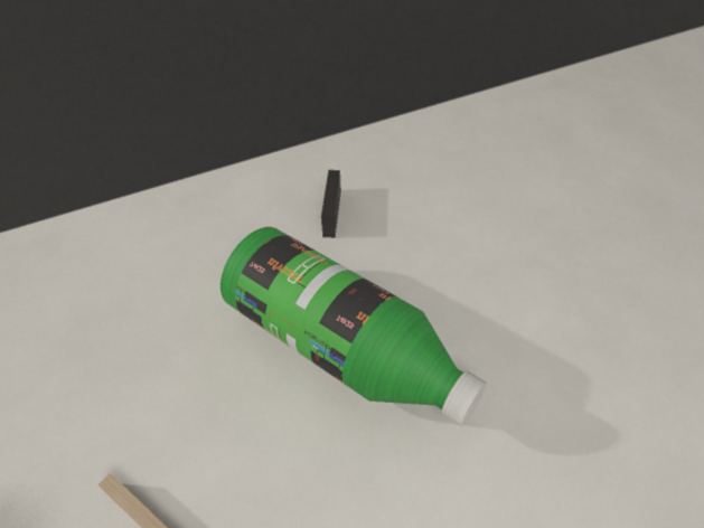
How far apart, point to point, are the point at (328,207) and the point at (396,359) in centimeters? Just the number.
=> 18
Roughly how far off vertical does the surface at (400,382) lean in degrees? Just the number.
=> 27
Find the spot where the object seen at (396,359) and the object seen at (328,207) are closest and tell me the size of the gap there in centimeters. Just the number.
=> 5
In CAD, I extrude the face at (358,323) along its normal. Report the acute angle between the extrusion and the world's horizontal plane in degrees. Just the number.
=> 68
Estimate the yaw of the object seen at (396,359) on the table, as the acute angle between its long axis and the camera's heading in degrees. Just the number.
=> 51
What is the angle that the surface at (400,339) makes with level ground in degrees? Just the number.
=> 31
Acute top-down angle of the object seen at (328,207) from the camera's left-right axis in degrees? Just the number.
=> 86
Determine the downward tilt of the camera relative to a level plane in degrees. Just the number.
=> 47
